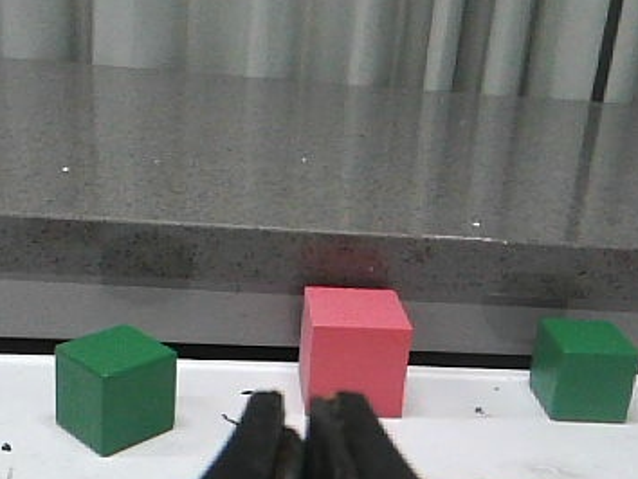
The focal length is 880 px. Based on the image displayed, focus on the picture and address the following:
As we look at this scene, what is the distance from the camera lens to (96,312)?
580 mm

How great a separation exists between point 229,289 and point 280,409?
1.555 ft

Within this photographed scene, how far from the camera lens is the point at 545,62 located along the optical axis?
1228 millimetres

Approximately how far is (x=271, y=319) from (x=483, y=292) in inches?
5.67

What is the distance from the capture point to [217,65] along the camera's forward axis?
1.190 m

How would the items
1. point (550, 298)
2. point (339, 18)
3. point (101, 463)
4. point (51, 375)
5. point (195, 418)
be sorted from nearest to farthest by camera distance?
point (101, 463) → point (195, 418) → point (51, 375) → point (550, 298) → point (339, 18)

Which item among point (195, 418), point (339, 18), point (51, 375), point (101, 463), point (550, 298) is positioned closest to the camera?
point (101, 463)

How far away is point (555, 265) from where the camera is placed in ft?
1.933

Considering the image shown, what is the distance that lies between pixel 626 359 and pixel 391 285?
0.499 feet

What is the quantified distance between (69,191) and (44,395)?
14.5 cm

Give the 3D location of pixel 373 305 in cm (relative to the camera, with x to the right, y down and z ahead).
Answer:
(3.4, 4.1, 54.6)

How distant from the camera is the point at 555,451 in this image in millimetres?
518

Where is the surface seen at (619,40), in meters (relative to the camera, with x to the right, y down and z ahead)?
(0.406, -0.269, 1.208)

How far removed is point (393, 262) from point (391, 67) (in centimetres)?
67.5

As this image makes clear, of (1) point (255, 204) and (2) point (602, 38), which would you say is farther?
(2) point (602, 38)

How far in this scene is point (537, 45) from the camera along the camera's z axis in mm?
1229

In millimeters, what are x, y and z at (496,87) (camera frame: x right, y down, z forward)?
(243, -208, 1215)

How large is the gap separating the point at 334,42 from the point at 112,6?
0.291m

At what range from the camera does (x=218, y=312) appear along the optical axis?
587 mm

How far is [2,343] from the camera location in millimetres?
584

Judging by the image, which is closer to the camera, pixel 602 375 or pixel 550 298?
pixel 602 375

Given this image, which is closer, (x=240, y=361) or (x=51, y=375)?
(x=51, y=375)

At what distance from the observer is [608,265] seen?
0.592 m
